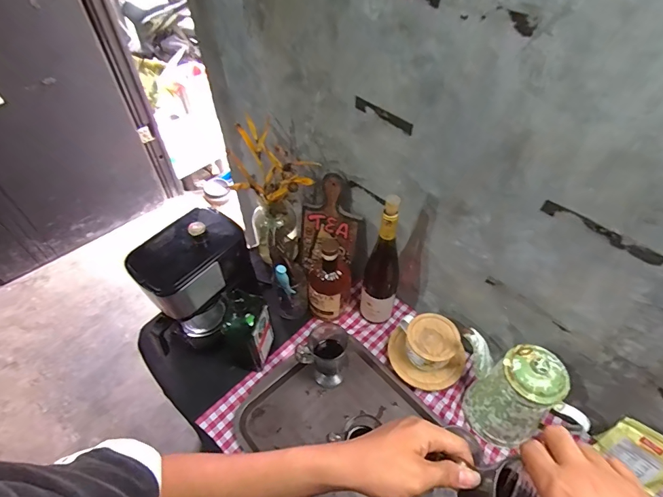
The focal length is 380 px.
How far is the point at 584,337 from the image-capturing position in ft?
1.933

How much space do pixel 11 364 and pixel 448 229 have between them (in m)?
1.554

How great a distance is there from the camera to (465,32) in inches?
18.30

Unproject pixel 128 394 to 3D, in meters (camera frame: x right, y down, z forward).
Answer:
(-0.709, 0.510, 1.334)

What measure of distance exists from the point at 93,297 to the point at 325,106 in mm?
1326

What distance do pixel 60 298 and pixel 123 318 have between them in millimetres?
253

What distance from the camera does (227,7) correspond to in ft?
2.371

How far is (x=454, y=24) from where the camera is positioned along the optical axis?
469 mm

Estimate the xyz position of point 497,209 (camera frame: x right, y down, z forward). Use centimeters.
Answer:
(25.0, -5.9, 57.7)

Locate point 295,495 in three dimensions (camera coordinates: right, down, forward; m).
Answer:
(-0.033, 0.228, 0.353)

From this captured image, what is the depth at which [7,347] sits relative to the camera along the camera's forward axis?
1.377m

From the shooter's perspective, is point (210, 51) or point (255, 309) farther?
point (210, 51)

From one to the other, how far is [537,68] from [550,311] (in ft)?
1.206

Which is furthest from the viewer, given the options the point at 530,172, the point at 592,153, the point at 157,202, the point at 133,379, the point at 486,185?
the point at 157,202

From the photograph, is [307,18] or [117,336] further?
[117,336]

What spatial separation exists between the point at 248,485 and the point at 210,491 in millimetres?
36

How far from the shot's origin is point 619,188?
1.451 ft

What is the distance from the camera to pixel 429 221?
0.696m

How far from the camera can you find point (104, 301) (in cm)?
152.7

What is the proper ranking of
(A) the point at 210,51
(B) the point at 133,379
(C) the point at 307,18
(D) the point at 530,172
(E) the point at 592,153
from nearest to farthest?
(E) the point at 592,153 → (D) the point at 530,172 → (C) the point at 307,18 → (A) the point at 210,51 → (B) the point at 133,379

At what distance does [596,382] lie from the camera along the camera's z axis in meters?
0.624

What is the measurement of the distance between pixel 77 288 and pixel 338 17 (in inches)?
58.83

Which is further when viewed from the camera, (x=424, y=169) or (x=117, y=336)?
(x=117, y=336)
